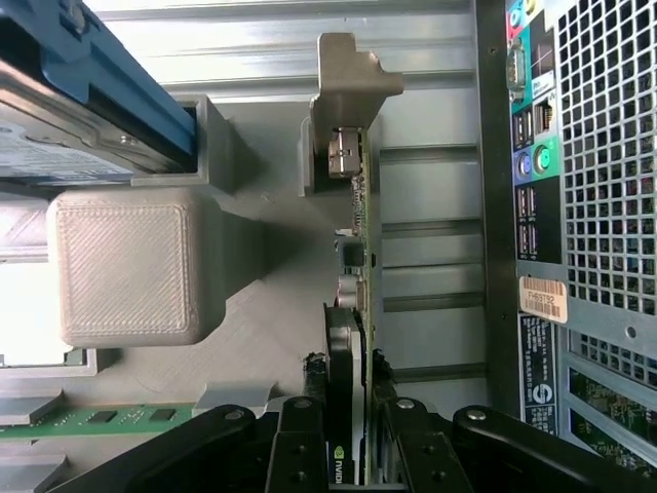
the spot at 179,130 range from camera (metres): 0.155
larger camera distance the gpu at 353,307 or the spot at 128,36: spot at 128,36
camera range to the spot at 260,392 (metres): 0.206
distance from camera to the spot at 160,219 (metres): 0.071
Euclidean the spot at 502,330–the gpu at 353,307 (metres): 0.101
